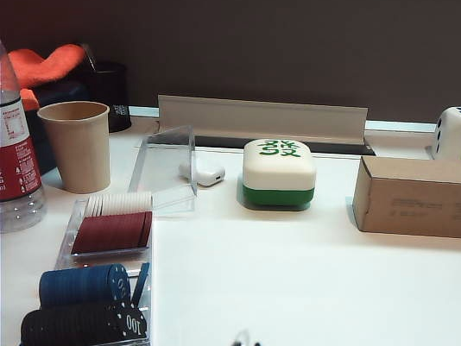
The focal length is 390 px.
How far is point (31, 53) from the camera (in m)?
0.631
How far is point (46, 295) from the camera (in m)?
0.272
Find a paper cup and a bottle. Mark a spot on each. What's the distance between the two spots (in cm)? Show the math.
Paper cup: pixel (75, 125), depth ~ 42.8 cm
Bottle: pixel (22, 191), depth ~ 38.5 cm
Gap across the image ~ 7.9 cm
Depth gap = 42.8 - 38.5 = 4.3 cm
Total distance = sqrt(gap across the image**2 + depth gap**2) = sqrt(7.9**2 + 4.3**2) = 9.0 cm
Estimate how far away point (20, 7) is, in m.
0.622
